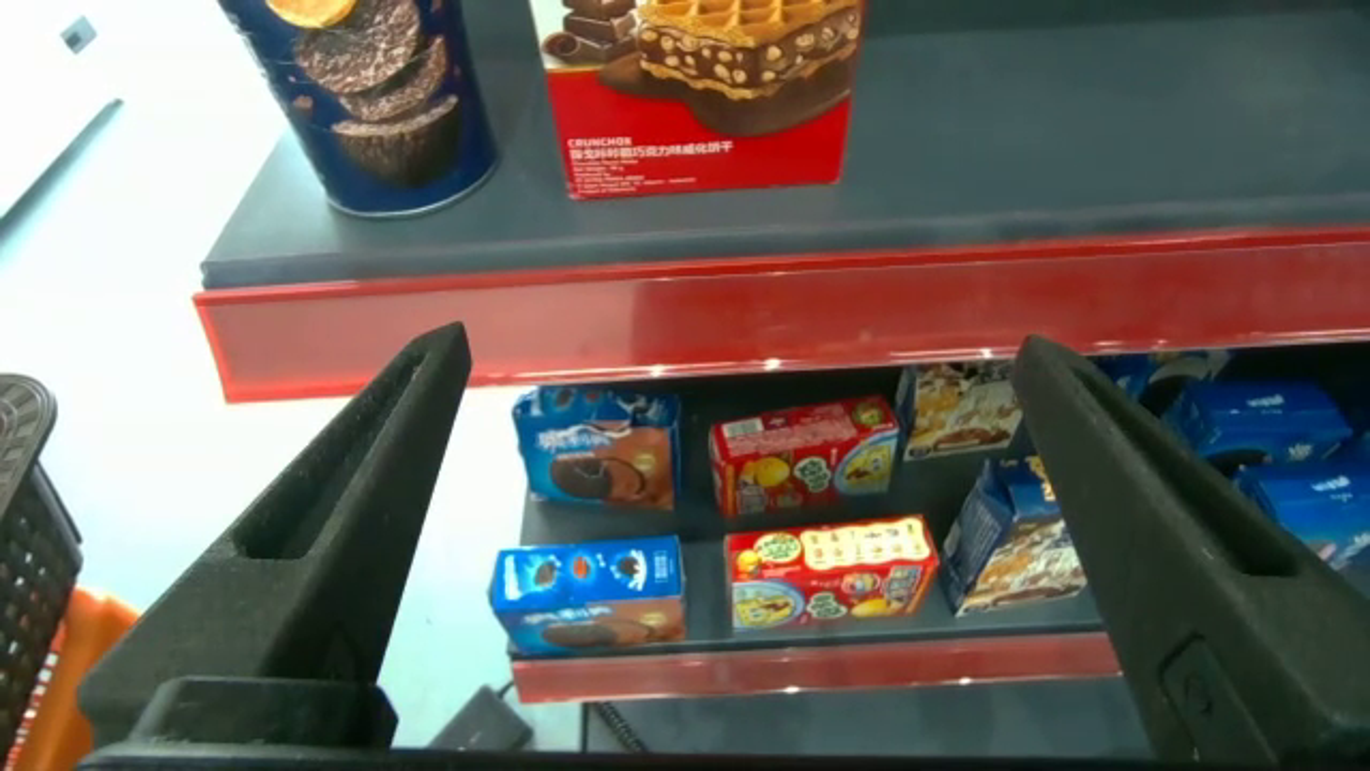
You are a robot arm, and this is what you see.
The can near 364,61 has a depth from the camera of two hundred twelve millimetres.
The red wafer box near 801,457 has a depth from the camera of five hundred seventy-five millimetres.
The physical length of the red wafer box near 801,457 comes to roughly one hundred fifty-one millimetres.
